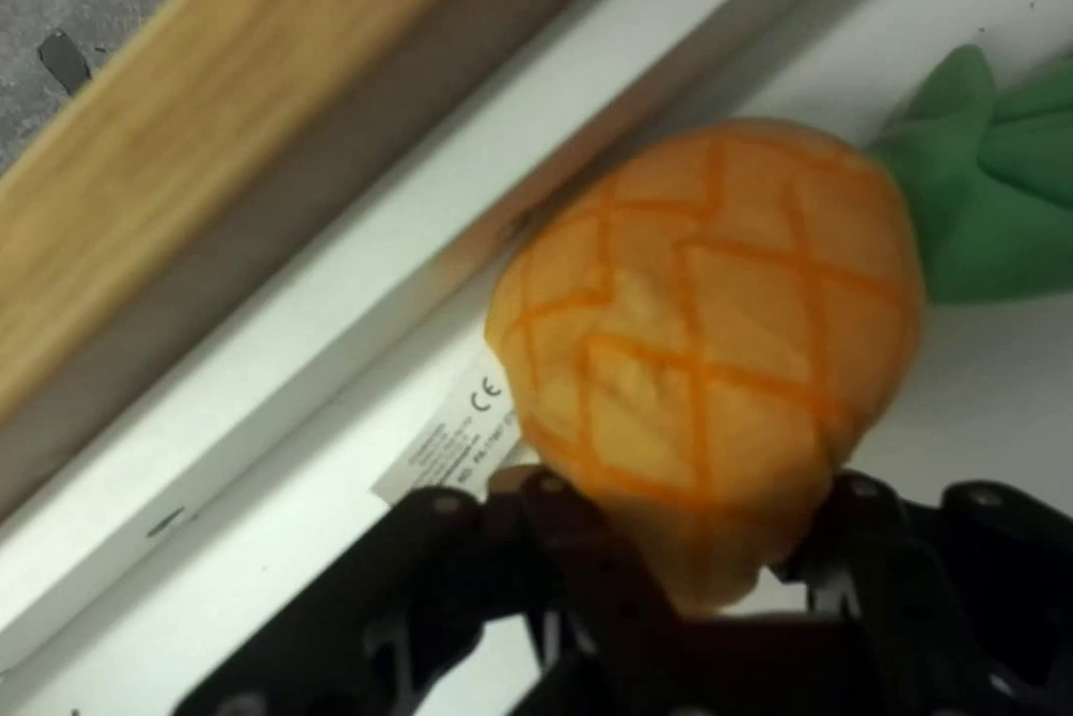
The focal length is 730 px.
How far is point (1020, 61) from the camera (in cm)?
17.0
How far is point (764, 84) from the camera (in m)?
0.177
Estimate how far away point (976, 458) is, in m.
0.187
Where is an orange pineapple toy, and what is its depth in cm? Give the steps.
Position in the image: (723, 317)
Edges: (593, 185), (845, 460)
Size in the image = √((845 − 593)² + (460 − 185)²) = 373 px
Physical size ≈ 6.3 cm
Depth = focal length × physical size ÷ size in the image = 730 × 6.3 ÷ 373 = 12.3 cm
